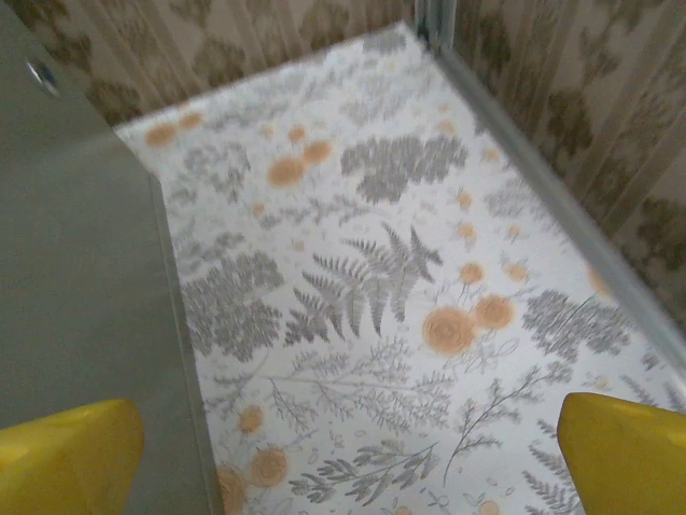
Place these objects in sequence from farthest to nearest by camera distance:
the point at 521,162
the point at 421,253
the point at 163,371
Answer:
the point at 521,162, the point at 421,253, the point at 163,371

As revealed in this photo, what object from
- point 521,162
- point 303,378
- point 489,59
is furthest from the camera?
point 489,59

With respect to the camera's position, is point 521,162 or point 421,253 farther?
point 521,162

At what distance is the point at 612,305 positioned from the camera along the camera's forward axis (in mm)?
336

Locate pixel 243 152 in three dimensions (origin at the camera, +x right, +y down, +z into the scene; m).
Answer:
(-0.113, -0.119, 0.478)

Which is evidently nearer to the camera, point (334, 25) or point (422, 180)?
point (422, 180)

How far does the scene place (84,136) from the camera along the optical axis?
33.6 centimetres

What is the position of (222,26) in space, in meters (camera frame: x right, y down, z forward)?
(-0.142, -0.272, 0.491)

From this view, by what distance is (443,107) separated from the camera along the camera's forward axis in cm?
46.6

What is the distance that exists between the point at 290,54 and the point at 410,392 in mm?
449

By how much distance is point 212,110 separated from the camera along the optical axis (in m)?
0.52

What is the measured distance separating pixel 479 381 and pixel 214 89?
18.85 inches

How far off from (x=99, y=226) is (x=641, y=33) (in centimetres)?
41.0

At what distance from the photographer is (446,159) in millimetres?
431

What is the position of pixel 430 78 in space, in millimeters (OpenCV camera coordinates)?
(102, -210, 491)

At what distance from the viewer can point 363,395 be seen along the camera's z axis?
0.33 metres

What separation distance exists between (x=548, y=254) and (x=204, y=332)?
12.35 inches

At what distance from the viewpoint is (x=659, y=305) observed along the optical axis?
1.219 feet

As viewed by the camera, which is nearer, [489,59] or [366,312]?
[366,312]

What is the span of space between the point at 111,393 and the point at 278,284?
6.86 inches

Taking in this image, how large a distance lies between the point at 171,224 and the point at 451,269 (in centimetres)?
29.0

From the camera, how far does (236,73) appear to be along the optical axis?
1.790ft

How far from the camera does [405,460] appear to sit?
30.6 cm
